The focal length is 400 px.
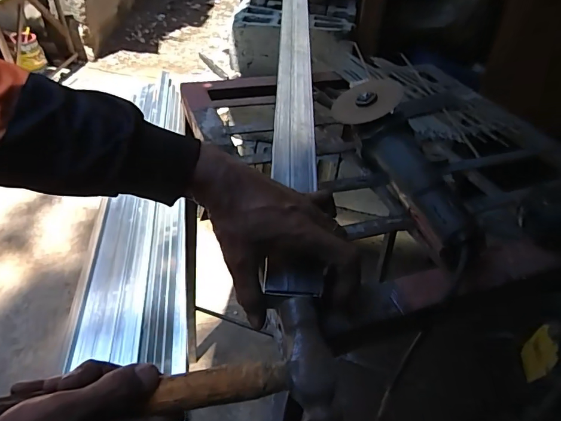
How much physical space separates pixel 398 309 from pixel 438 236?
0.08 meters

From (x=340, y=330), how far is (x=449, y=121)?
464 mm

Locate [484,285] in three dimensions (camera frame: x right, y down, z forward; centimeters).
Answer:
(20.0, 7.4, 39.6)

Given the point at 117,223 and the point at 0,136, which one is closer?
the point at 0,136

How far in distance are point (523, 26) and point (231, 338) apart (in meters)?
1.42

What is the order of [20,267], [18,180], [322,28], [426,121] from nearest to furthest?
[18,180] → [426,121] → [322,28] → [20,267]

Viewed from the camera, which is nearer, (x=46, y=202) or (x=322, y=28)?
(x=322, y=28)

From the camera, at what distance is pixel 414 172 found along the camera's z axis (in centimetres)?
44.4

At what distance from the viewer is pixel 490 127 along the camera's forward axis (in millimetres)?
653

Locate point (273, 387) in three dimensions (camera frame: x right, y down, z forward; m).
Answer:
(-0.005, 0.126, 0.287)

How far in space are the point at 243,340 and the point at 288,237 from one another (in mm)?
1123

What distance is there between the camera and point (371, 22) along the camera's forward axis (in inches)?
58.66

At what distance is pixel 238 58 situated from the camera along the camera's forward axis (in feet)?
4.49

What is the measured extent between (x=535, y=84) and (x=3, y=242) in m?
2.09

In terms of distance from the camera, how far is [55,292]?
1444mm

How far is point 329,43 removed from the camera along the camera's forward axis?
4.187 ft

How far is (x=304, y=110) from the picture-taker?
0.53m

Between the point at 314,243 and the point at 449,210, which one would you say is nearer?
the point at 314,243

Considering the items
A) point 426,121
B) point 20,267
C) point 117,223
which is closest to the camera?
point 426,121

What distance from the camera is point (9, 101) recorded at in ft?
0.91

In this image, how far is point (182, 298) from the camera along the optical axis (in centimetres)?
144.6

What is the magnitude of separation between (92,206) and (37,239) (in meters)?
0.27

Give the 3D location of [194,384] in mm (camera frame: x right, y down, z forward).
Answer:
(-60, 121, 279)
